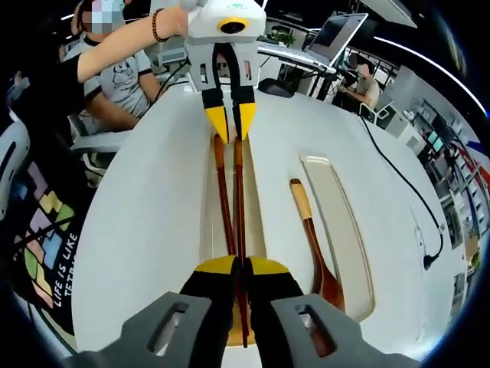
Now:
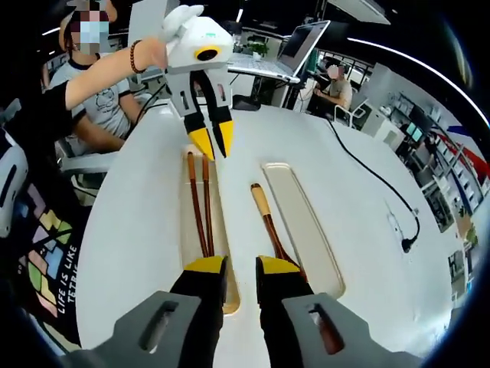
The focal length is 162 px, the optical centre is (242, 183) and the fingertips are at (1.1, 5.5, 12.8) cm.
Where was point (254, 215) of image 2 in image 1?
[293, 217]
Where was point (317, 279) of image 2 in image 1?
[352, 295]
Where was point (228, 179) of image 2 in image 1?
[264, 170]
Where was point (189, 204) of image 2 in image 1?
[215, 195]
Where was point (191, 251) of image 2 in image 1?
[215, 249]
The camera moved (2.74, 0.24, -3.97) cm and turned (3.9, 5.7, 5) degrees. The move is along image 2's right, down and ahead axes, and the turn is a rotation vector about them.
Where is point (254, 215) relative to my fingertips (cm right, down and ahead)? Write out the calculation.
In image 1: (293, 217)
Lens distortion: too large to triangulate
Depth ≈ 21.2 cm
Right of the camera = (x - centre x) · depth / focal length = (254 - 242) · 21.2 / 162 = 1.6 cm
Down from the camera = (y - centre y) · depth / focal length = (215 - 183) · 21.2 / 162 = 4.2 cm
Offset = (right, down, depth) - fingertips = (1.6, 4.2, 21.2) - (1.1, 5.5, 12.8) = (0.5, -1.3, 8.4) cm
Between the fingers? no
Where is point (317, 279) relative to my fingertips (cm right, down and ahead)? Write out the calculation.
In image 1: (352, 295)
Lens distortion: too large to triangulate
Depth ≈ 16.1 cm
Right of the camera ≈ 9.4 cm
Down from the camera ≈ 12.0 cm
Offset = (right, down, depth) - fingertips = (9.4, 12.0, 16.1) - (1.1, 5.5, 12.8) = (8.3, 6.5, 3.3) cm
Between the fingers? no
